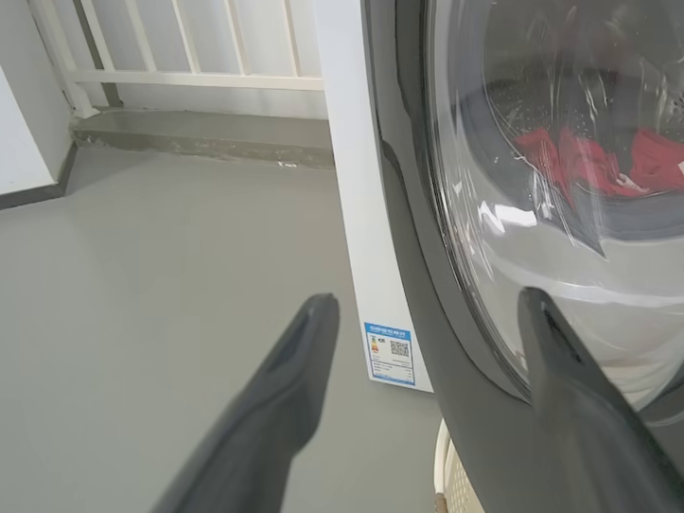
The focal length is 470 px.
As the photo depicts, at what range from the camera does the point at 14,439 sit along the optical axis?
67.7 cm

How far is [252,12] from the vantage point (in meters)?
1.194

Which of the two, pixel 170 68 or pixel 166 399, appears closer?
pixel 166 399

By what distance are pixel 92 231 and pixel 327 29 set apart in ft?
3.023

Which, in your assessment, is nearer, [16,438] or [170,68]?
[16,438]

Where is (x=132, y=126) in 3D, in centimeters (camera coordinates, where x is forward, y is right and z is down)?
(150.3, -61.5, -39.1)

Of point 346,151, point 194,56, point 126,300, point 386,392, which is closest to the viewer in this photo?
point 346,151

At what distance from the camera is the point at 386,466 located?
574 millimetres

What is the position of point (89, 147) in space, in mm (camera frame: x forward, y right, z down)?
(1657, -806, -358)

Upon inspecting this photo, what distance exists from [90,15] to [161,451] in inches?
50.95

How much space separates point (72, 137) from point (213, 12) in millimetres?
611

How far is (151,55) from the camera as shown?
4.613 feet

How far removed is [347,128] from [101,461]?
502 millimetres

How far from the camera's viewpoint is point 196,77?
1353mm

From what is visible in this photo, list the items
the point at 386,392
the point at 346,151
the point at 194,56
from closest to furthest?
the point at 346,151
the point at 386,392
the point at 194,56

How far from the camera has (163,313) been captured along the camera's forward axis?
859 mm

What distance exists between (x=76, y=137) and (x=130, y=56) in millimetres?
304

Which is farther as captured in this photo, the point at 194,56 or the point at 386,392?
the point at 194,56

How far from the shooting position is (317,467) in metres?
0.586

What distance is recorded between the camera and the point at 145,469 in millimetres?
612

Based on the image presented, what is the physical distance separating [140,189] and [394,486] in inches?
41.18

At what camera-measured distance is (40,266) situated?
103.5cm

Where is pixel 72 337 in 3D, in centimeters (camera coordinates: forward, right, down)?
(84.0, -42.1, 12.7)
